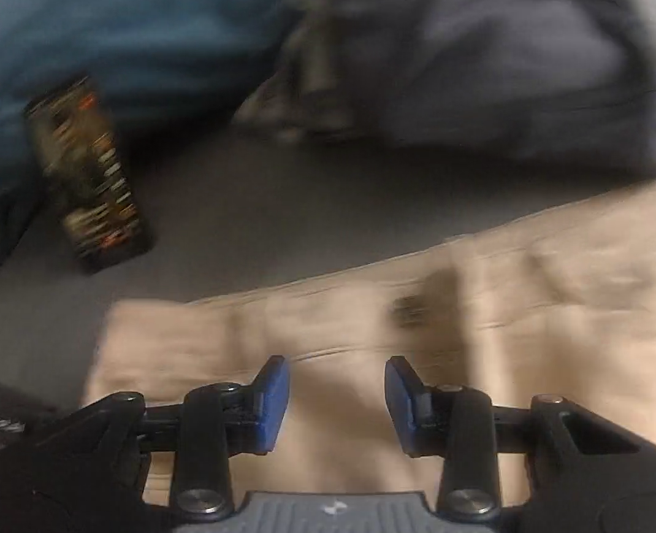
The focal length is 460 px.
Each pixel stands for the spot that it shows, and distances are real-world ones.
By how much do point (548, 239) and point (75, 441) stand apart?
0.20 metres

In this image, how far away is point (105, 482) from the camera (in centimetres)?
5.8

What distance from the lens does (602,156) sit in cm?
20.3

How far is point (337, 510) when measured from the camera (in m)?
0.06

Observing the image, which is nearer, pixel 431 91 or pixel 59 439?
pixel 59 439

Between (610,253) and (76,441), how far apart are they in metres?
0.21

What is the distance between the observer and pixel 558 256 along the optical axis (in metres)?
0.19

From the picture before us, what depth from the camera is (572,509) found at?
0.05 metres

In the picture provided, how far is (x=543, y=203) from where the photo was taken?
218 mm

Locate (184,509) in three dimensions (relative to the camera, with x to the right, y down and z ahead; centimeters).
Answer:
(-2.0, 3.4, 5.5)

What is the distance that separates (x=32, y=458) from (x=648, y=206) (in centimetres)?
25.9

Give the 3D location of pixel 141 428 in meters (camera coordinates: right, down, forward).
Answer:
(-0.037, 0.031, 0.081)

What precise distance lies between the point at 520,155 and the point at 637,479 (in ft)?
0.66

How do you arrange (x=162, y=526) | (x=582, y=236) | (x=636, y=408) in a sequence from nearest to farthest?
(x=162, y=526), (x=636, y=408), (x=582, y=236)

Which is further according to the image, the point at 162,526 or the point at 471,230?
the point at 471,230

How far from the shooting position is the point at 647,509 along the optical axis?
46 millimetres

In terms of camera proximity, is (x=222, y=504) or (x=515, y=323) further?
(x=515, y=323)

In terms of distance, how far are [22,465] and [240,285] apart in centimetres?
21.4

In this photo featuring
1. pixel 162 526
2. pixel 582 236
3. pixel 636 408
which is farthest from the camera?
pixel 582 236

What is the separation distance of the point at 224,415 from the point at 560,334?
0.14 m

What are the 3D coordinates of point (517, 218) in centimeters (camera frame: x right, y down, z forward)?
(9.6, -2.6, 21.9)

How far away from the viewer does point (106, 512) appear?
0.05m

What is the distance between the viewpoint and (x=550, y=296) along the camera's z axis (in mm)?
179
